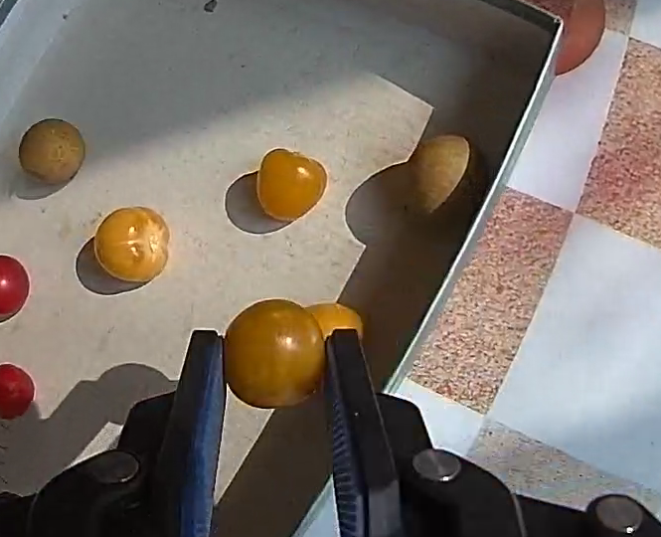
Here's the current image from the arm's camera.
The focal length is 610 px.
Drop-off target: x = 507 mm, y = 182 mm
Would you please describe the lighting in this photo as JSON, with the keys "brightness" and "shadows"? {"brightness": "strong, direct light with some shaded areas", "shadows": "dark and clearly defined"}
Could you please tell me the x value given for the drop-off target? The x value given for the drop-off target is 507 mm.
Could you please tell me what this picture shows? A gripper with two dark jaws is holding a round, yellow-orange, tomato-like item over a pale tray that contains other small yellow, red and tan round items.
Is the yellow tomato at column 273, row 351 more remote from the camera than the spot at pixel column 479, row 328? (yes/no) No.
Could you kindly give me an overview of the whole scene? A pale, shallow tray holding small yellow, red and tan round items sits on a surface with a checked pattern of white and speckled reddish squares. A gripper reaches in from the bottom of the view with a round yellow-orange item between its jaws. Bright light casts strong shadows across the tray.
